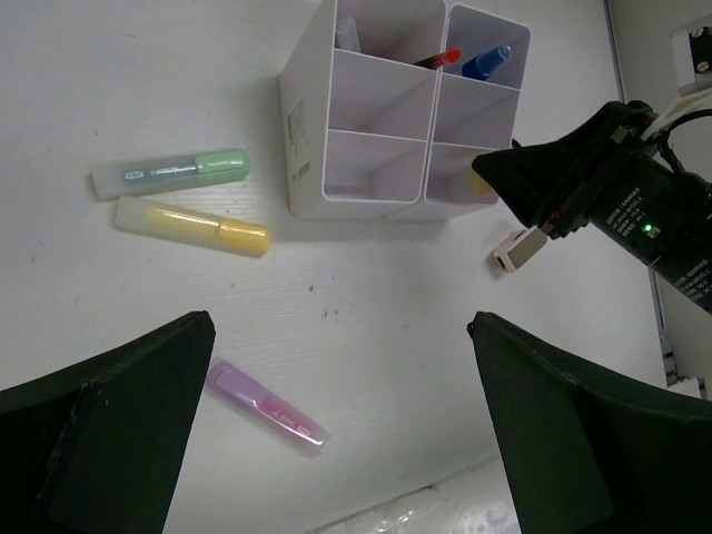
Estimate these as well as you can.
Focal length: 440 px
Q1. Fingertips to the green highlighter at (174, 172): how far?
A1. Around 25.0 centimetres

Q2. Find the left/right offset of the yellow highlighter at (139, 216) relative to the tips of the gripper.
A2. Left by 15.9 centimetres

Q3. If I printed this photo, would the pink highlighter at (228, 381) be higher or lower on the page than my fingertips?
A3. Lower

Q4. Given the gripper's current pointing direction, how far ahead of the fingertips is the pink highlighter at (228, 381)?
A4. Around 6.9 centimetres

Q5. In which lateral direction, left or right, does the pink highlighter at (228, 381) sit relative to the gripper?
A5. Left

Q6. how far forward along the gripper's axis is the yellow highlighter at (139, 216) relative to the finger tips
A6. Around 15.7 centimetres

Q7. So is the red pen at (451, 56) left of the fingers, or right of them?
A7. Right

